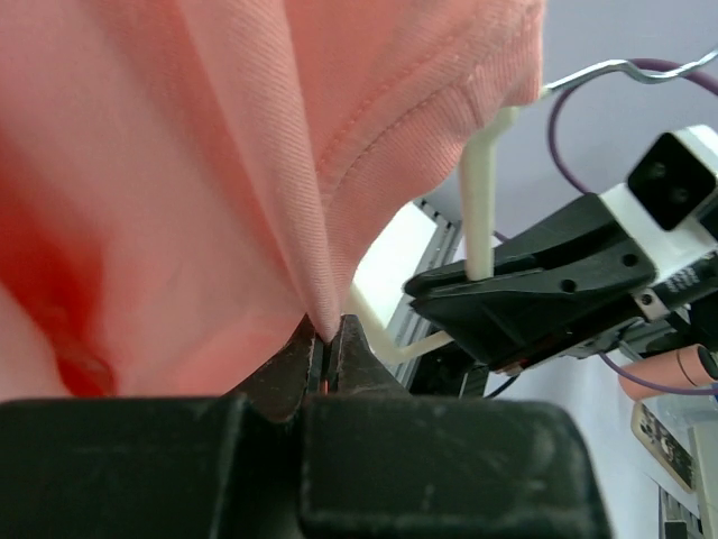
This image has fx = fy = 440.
Who's closer to the camera, the surface at <615, 92> or the surface at <599, 413>?
The surface at <615, 92>
Tell me the distance from the camera to the surface at <619, 102>. No need to be exact. Don't use digits.
Five hundred sixty-two millimetres
the surface at <546, 180> or the surface at <586, 45> nearer to camera
The surface at <586, 45>
I'm trying to figure out if the surface at <378, 152> or the surface at <643, 61> is closer to the camera. Which?
The surface at <378, 152>
